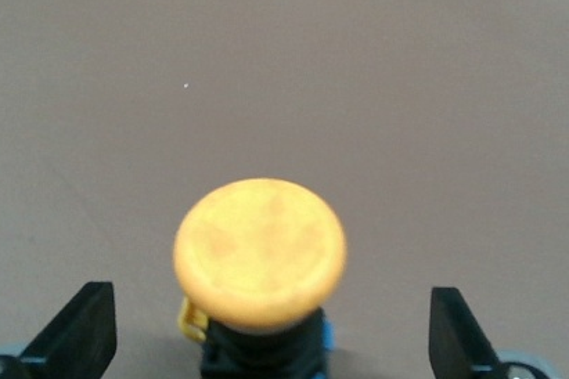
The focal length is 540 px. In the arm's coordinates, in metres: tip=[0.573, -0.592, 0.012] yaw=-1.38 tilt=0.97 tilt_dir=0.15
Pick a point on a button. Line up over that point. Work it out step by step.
Button: pixel (260, 251)
Spot straight below the gripper: (273, 324)
Error right in the image ≈ -0.003 m
Error up in the image ≈ -0.019 m (measured in the arm's xy plane; from this camera angle, the point appears above the landing spot)
Image right, in the arm's axes = (cos(yaw), sin(yaw)) = (cos(-1.38), sin(-1.38)) = (0.190, -0.982)
Image up, in the arm's axes = (-sin(yaw), cos(yaw)) = (0.982, 0.190)
Move = error right × image right + error up × image up = -0.003 × (0.190, -0.982) + (-0.019) × (0.982, 0.190) = (-0.019, -0.001) m
New position = tip + move = (0.573, -0.592) + (-0.019, -0.001) = (0.554, -0.593) m
Length of the move = √((-0.019)² + (-0.001)²) = 0.019 m
Lined up already (within 0.02 m)? 0.019 < 0.02, so yes
